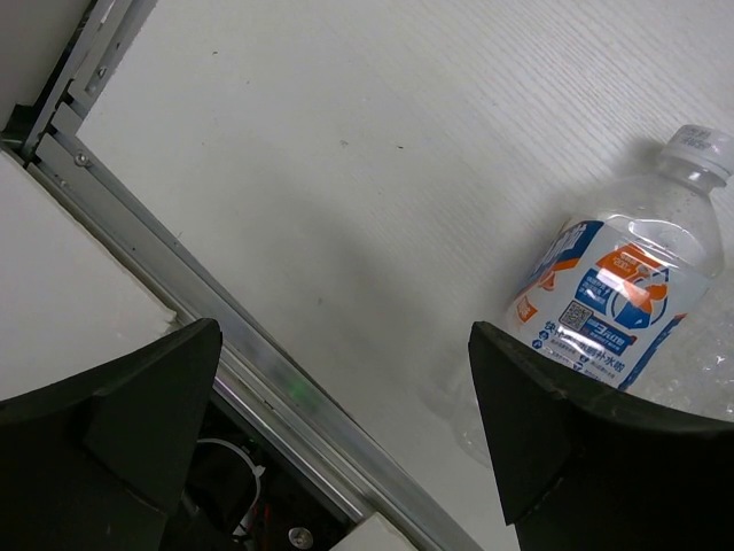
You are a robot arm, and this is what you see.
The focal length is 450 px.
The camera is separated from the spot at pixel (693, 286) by 196 mm.
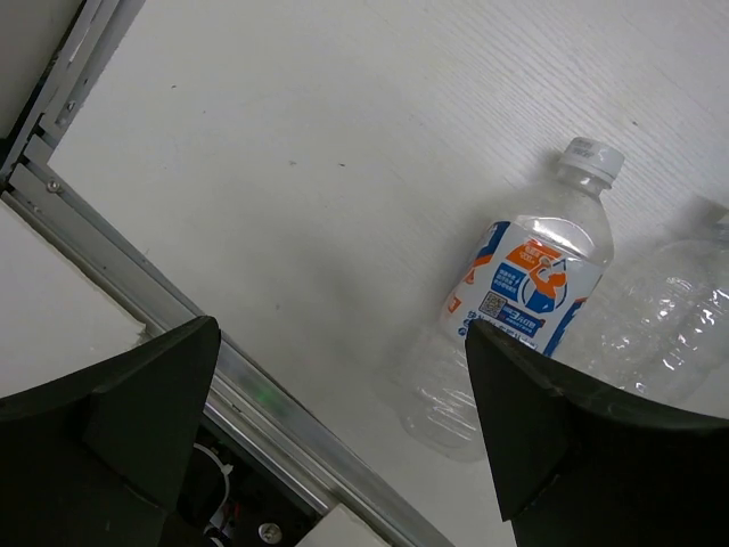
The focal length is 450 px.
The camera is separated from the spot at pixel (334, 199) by 311 mm.
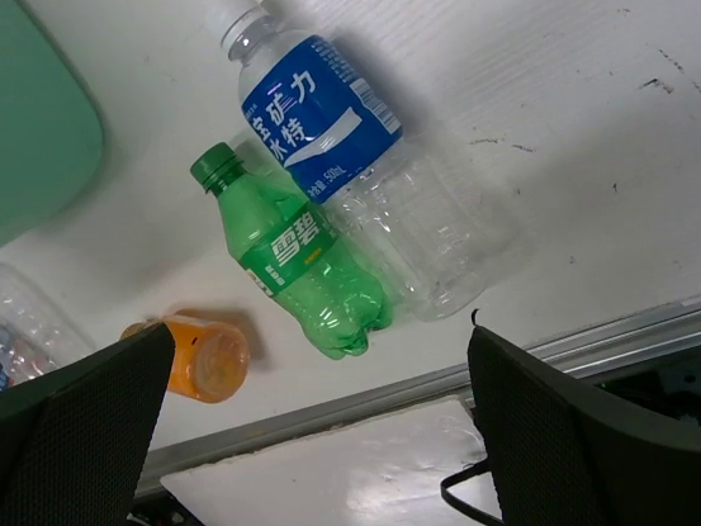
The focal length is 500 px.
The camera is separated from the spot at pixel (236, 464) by 519 mm.
